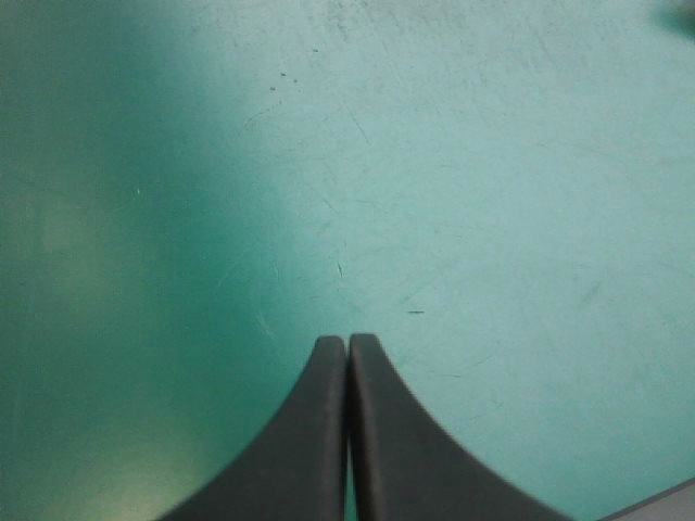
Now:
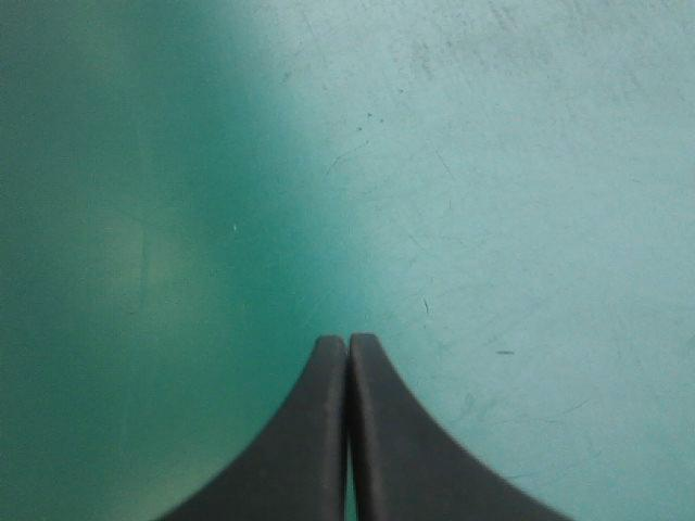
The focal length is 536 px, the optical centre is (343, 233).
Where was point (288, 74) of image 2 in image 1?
[196, 28]
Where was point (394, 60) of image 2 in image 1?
[309, 18]
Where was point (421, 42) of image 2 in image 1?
[337, 1]
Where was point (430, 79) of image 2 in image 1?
[346, 39]
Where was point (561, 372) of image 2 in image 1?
[468, 330]
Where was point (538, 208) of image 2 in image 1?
[449, 171]
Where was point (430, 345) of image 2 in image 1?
[343, 308]
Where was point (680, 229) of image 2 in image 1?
[579, 191]
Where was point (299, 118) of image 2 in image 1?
[208, 76]
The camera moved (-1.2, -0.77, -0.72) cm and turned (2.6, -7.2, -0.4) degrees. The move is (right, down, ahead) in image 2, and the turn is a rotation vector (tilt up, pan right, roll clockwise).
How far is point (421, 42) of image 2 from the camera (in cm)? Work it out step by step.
Same point in image 1: (337, 1)
Lens distortion: small
Without the rotation = (337, 1) rotated by (-2.6, 7.2, 0.4) degrees = (406, 28)
Shift in x = 406 − 421 = -15 px
Pixels from centre = 406 − 343 = 63 px
Depth = (focal length × move right − pixels from centre × move ahead) / shift = (536 × (-1.2) − 63 × (-0.72)) / (-15) = (-643.2 − (-45.36)) / (-15) = -597.84 / (-15) = 39.9 cm
